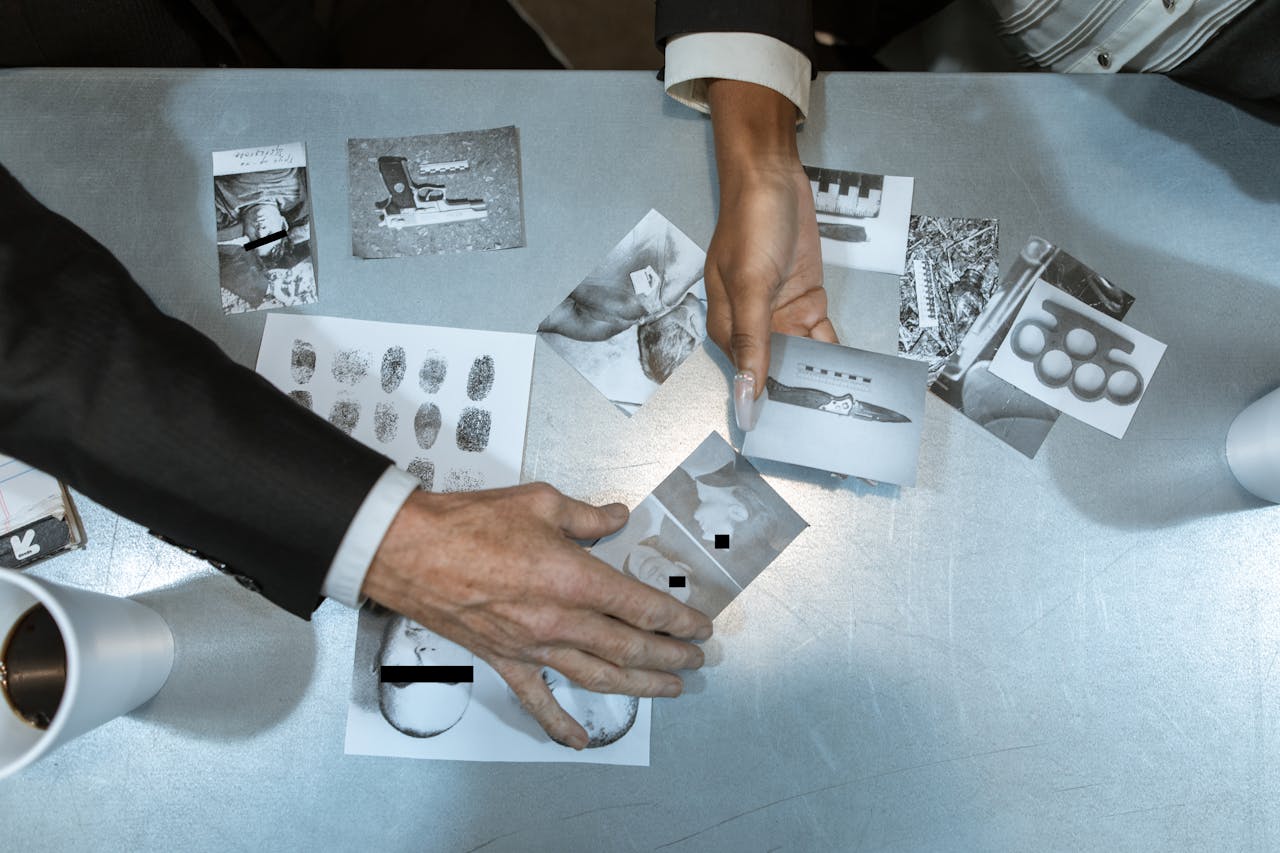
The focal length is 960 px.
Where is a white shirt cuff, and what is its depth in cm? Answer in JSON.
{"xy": [735, 65], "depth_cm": 63.1}
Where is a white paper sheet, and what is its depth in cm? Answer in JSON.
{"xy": [453, 392], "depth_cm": 63.1}
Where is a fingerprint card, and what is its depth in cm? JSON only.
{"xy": [411, 393], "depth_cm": 63.1}
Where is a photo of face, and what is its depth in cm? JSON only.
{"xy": [730, 510], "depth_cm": 61.4}
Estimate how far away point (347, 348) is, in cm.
63.9
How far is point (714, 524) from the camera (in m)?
0.61
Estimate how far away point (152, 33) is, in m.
0.70
